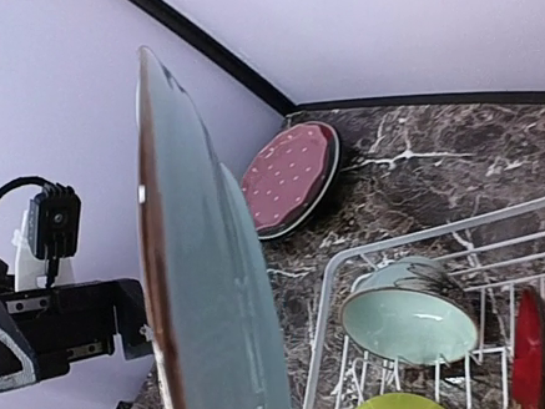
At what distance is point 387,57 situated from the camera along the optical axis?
58.1 cm

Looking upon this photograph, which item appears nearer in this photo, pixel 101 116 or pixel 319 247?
pixel 319 247

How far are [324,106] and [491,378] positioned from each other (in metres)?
0.572

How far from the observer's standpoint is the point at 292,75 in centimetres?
78.4

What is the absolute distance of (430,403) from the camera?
287mm

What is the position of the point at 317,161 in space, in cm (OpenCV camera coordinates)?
(6.6, -6.3, 62.7)

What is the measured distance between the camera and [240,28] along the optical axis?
0.707m

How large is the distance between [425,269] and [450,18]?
12.15 inches

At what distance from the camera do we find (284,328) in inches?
22.25

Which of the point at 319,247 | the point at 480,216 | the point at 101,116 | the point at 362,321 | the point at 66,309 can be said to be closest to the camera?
the point at 66,309

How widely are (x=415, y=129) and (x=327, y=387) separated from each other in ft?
1.176

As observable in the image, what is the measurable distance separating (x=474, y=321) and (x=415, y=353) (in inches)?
3.58

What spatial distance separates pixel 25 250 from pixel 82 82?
496 mm

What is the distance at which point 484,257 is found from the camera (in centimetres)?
39.8

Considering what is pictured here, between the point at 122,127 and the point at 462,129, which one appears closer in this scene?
the point at 462,129

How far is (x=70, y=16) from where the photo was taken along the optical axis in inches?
26.17

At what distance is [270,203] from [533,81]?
42.4cm

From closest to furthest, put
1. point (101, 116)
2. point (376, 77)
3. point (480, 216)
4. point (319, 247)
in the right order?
point (480, 216)
point (319, 247)
point (376, 77)
point (101, 116)

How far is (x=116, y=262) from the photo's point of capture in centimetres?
76.4

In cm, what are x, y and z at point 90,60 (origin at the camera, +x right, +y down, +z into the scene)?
(-32.7, -26.4, 69.8)

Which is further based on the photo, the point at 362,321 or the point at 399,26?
the point at 399,26

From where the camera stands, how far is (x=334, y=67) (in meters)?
0.681

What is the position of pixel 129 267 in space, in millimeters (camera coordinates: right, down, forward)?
(-273, 118, 778)
